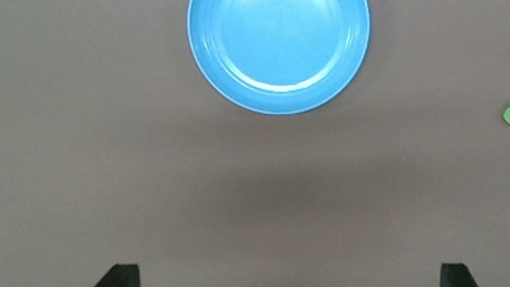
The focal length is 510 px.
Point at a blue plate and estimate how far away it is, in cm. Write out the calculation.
Location: (277, 4)
Edge pixels: (188, 23), (369, 23)
Apparent size = 369 − 188 = 181 px
Real size ≈ 19.6 cm
Depth = focal length × real size ÷ apparent size = 510 × 19.6 ÷ 181 = 55.2 cm
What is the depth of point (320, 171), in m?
0.604
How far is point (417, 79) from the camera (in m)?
0.588
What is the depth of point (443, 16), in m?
0.577
